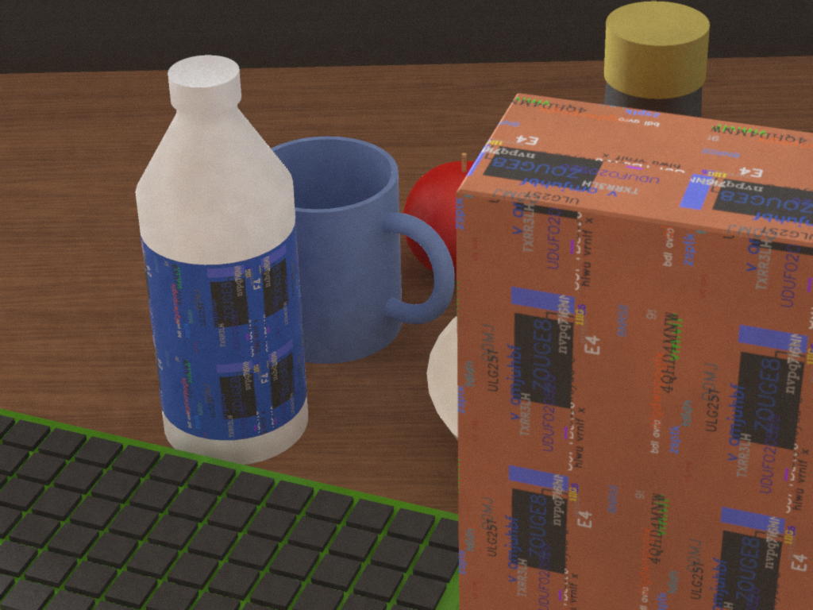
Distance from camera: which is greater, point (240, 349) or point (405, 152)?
The farther one is point (405, 152).
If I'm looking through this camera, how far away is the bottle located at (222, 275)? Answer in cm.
It's about 78.5 centimeters away.
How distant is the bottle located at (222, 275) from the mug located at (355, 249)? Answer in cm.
Roughly 10.7 centimeters.
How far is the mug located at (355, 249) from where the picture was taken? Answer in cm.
It's roughly 87.5 centimeters from the lens.
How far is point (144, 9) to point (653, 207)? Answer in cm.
82.4 centimeters or so.
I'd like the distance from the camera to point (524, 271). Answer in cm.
Looks like 46.3 centimeters.
